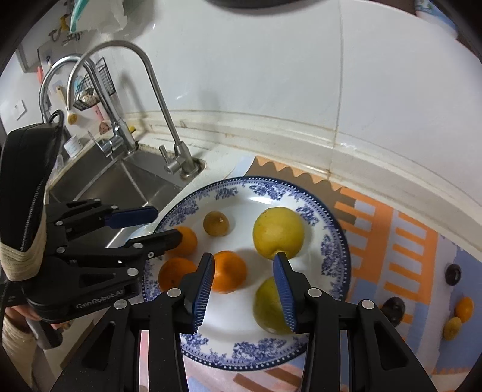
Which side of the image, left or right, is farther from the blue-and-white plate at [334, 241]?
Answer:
left
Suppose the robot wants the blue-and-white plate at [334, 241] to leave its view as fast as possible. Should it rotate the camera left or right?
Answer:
left
